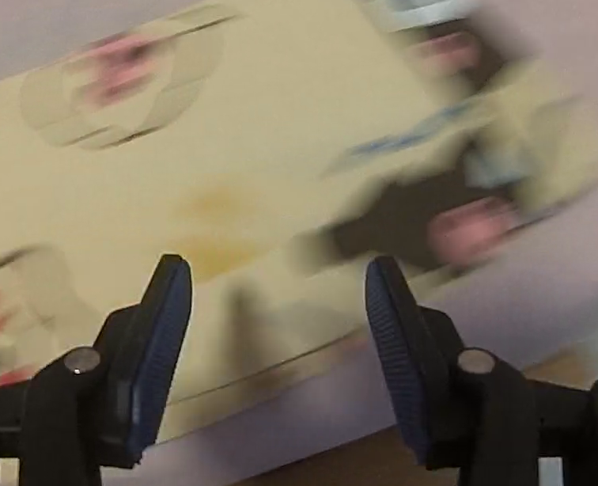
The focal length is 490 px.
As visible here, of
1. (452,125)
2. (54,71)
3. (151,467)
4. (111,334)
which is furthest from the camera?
(54,71)

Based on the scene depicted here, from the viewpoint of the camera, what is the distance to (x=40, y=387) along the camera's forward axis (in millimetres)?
74

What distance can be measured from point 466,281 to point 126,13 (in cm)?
21.1

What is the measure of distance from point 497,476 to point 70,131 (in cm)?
21.0

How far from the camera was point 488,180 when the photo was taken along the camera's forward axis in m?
0.164

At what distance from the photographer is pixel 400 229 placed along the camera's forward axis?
6.44 inches

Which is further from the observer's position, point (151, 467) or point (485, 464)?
point (151, 467)

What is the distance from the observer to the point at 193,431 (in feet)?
0.503

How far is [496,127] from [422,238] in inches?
2.10

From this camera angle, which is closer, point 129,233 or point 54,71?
point 129,233

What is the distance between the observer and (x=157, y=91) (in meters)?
0.201

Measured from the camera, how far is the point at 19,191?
193 mm

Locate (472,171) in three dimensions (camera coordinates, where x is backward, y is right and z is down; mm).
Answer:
(-166, 62, -24)

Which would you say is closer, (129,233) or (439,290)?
(439,290)

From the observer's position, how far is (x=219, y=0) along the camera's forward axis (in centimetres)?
21.7

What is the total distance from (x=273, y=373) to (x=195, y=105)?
0.113m

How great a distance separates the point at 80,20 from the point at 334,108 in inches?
6.32

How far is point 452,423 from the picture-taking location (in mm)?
76

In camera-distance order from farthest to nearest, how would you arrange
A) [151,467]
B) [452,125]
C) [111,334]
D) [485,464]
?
[452,125] → [151,467] → [111,334] → [485,464]

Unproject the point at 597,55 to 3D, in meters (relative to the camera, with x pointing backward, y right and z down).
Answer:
(-0.172, 0.133, -0.075)

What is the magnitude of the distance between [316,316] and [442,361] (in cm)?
7.5

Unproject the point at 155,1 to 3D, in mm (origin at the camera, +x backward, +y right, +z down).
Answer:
(-225, -76, -124)

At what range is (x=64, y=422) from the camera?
0.068 m
